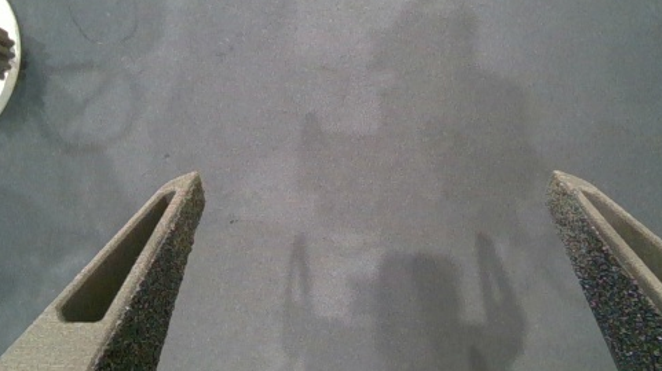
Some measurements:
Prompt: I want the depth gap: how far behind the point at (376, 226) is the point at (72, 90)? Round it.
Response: Approx. 4 cm

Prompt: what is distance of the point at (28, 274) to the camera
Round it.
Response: Approx. 28 cm

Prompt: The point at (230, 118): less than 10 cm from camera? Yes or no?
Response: No

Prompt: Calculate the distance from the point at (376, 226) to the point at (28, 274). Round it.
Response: Approx. 22 cm

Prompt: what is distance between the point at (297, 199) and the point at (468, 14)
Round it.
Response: Approx. 15 cm

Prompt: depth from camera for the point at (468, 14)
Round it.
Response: Approx. 26 cm

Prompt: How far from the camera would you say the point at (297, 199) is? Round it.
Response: Approx. 26 cm

